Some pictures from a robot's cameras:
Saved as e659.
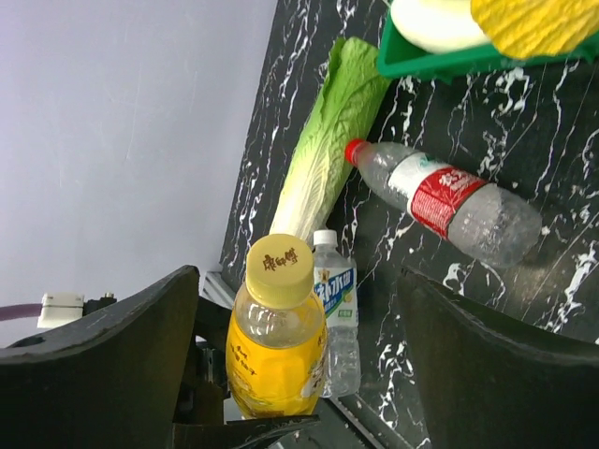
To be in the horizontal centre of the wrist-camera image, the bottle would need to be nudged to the left.
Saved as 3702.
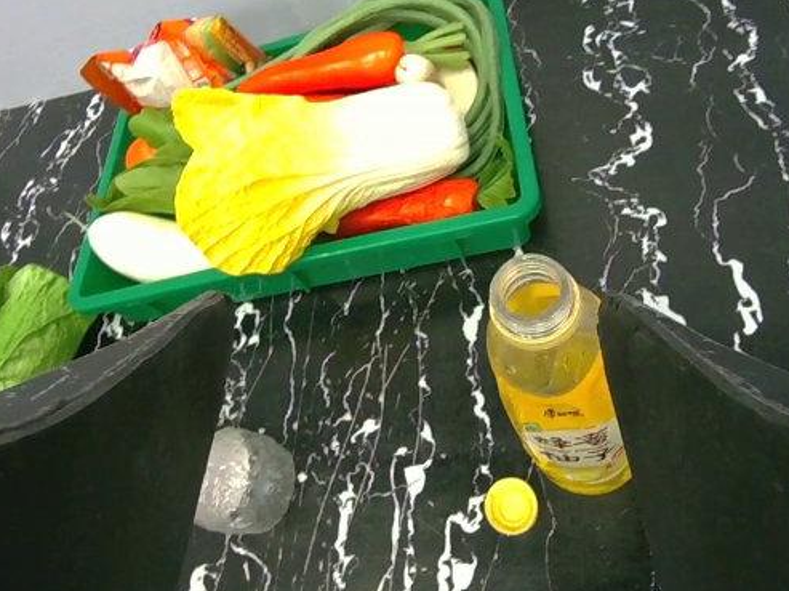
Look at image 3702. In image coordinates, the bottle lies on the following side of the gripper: left.
